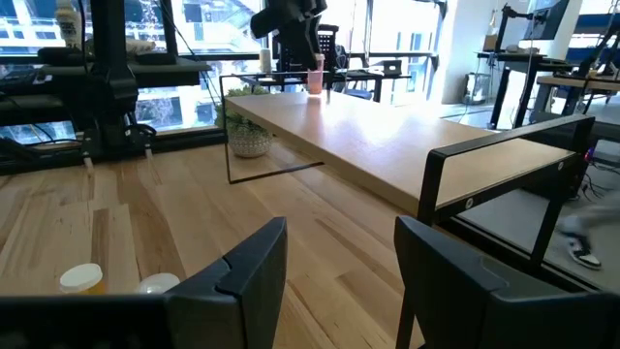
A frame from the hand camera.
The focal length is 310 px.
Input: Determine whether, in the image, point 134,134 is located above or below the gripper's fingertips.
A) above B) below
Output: A
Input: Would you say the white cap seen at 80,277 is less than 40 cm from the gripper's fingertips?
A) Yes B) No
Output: A
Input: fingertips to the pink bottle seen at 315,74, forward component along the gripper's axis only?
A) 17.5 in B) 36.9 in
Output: A
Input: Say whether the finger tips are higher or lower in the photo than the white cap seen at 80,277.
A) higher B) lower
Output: A
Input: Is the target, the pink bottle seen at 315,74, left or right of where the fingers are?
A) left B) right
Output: A
